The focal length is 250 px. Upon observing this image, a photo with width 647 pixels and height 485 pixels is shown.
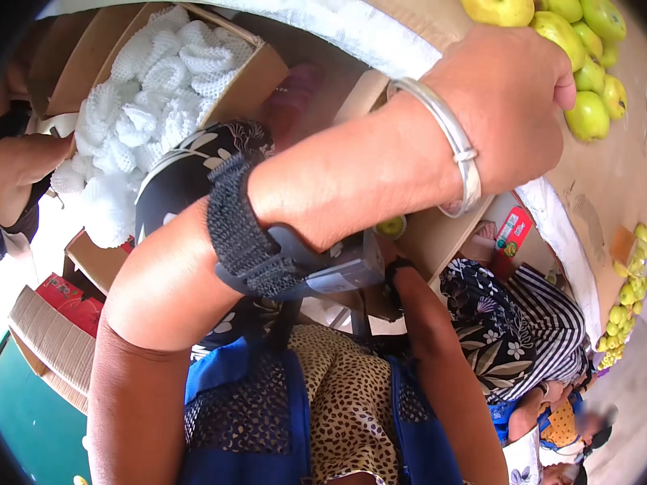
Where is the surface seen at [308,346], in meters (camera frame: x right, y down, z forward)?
(-0.021, 0.133, 0.299)

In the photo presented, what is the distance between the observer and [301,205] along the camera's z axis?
2.82 inches

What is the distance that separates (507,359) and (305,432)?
0.316 m

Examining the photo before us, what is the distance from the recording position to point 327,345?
1.018ft

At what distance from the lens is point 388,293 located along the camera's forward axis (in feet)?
1.577

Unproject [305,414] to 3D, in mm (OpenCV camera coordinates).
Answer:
(-15, 129, 154)

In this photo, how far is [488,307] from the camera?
0.344m

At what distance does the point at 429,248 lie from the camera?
473 mm

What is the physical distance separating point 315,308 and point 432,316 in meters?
0.508

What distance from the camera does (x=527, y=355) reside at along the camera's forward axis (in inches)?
9.96

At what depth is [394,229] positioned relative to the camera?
58.6cm

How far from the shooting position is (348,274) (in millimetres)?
122

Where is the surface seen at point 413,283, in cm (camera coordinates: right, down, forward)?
(14.4, 6.5, 37.6)

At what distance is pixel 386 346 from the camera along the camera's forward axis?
14.77 inches
